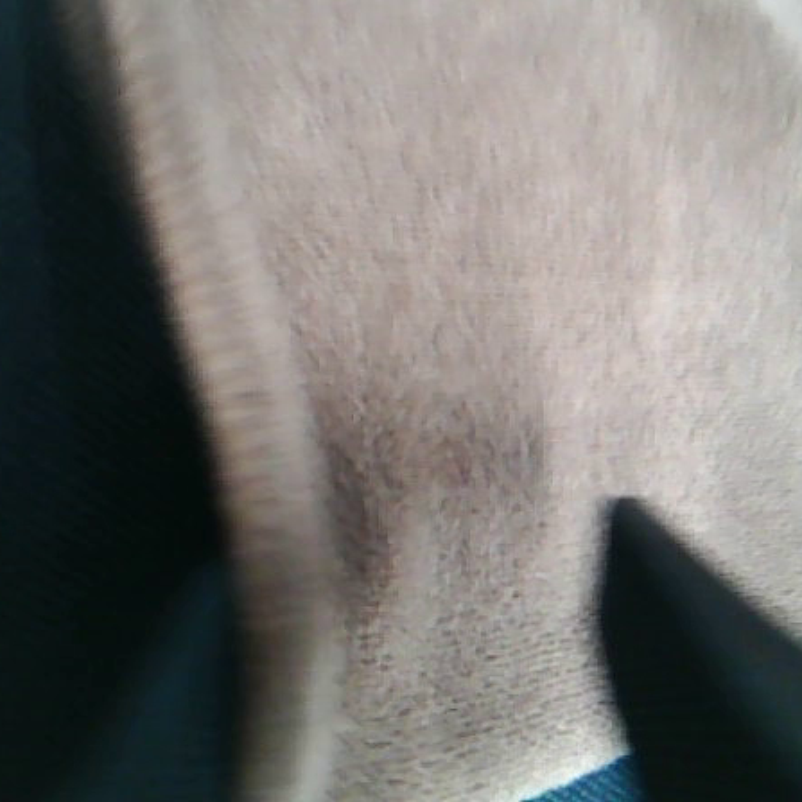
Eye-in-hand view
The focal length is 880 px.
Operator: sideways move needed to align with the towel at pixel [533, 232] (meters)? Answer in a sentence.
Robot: With respect to the gripper tips, the lateral displacement of the towel at pixel [533, 232] is 0.017 m right.
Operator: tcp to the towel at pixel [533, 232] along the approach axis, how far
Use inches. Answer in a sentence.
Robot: The fingertips would come level with the towel at pixel [533, 232] after a forward move of 1.4 in.
